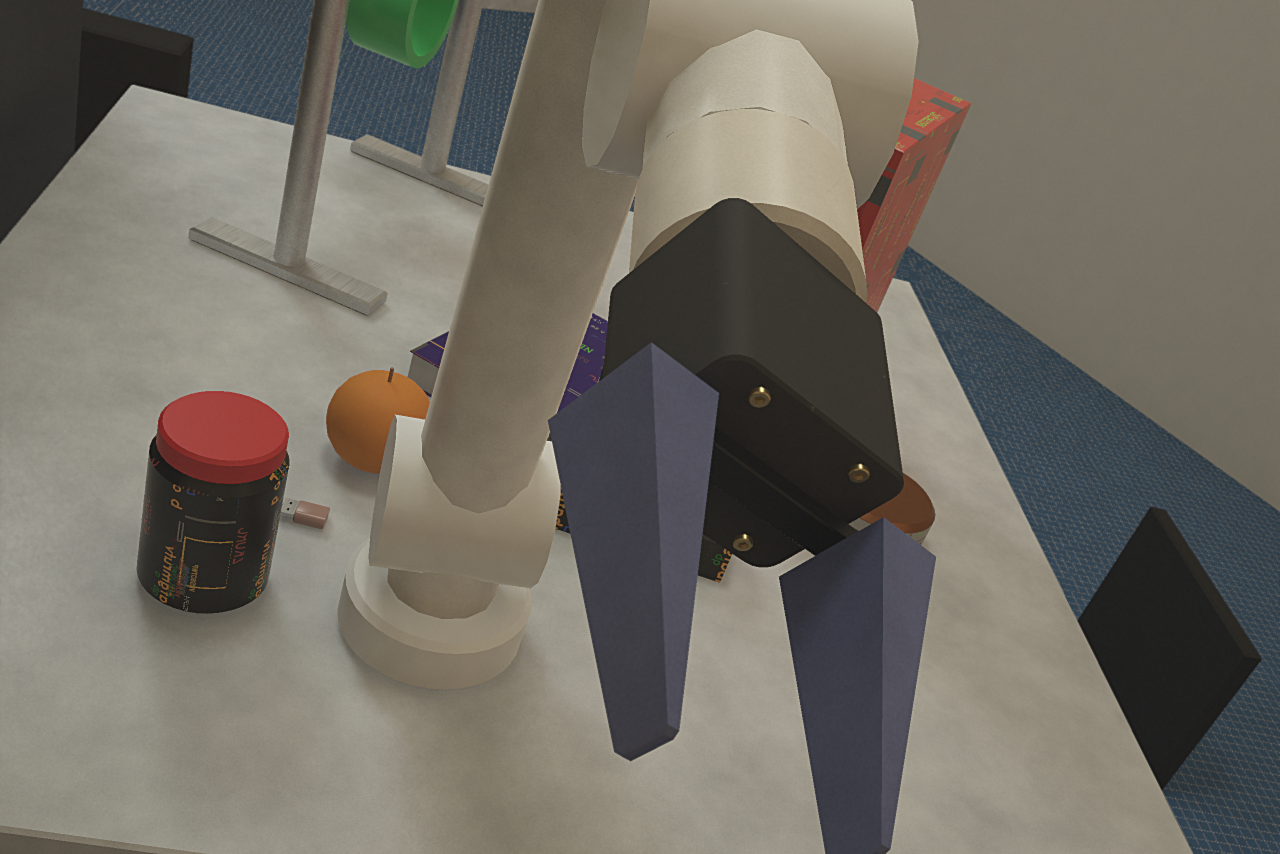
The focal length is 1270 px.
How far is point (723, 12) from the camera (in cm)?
38.2
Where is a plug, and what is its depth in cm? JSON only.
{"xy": [305, 513], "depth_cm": 76.9}
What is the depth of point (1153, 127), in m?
3.27
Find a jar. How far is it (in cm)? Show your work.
Position in the image: (212, 501)
Endpoints: (191, 612), (230, 392)
Span in pixels = √((230 - 191)² + (612 - 392)²) = 223 px
Real span ≈ 11.9 cm
Distance = focal length · real span / span in pixels = 1270 · 11.9 / 223 = 67.8 cm
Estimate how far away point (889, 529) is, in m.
0.30
